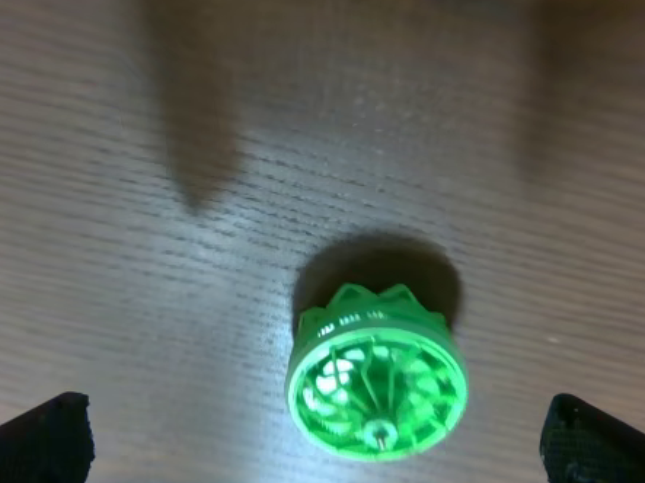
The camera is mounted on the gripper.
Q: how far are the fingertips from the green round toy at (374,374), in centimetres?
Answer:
I'd put it at 3.6 centimetres.
